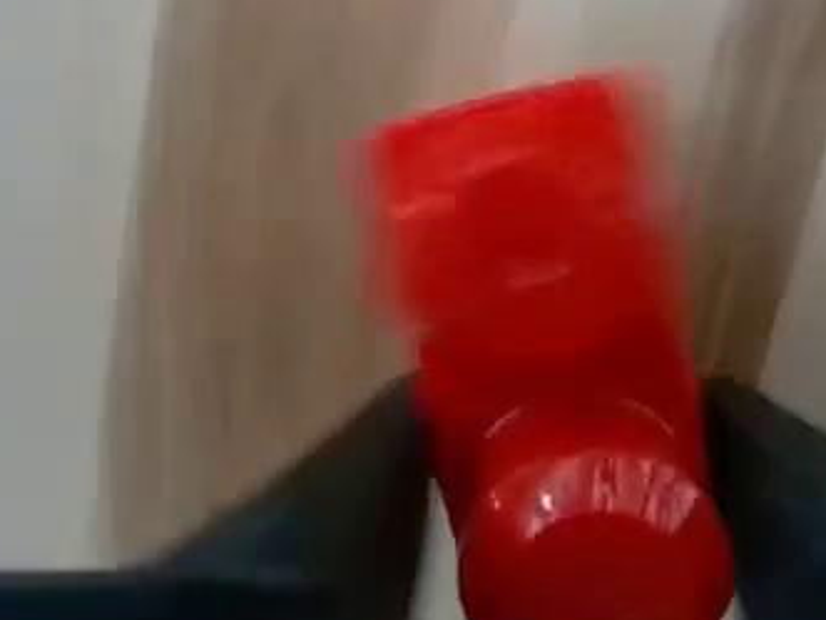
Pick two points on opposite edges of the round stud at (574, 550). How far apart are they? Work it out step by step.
Physical span ≈ 2.5 cm
Endpoints: (460, 554), (726, 547)
Span in pixels = √((726 − 460)² + (554 − 547)²) = 266 px
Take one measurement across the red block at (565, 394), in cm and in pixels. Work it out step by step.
Physical span ≈ 2.8 cm
Endpoints: (429, 423), (689, 368)
Span in pixels = √((689 − 429)² + (423 − 368)²) = 266 px
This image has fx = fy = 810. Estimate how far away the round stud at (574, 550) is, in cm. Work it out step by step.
Distance = focal length × physical span ÷ span in pixels = 810 × 2.5 ÷ 266 = 7.6 cm
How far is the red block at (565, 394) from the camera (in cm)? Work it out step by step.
Distance = focal length × physical span ÷ span in pixels = 810 × 2.8 ÷ 266 = 8.5 cm
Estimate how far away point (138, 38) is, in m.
0.102
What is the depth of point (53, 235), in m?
0.107
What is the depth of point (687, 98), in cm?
10.3
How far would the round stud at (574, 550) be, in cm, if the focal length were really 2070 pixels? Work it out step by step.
Distance = focal length × physical span ÷ span in pixels = 2070 × 2.5 ÷ 266 = 19.5 cm
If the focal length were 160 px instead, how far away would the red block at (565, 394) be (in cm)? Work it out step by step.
Distance = focal length × physical span ÷ span in pixels = 160 × 2.8 ÷ 266 = 1.7 cm
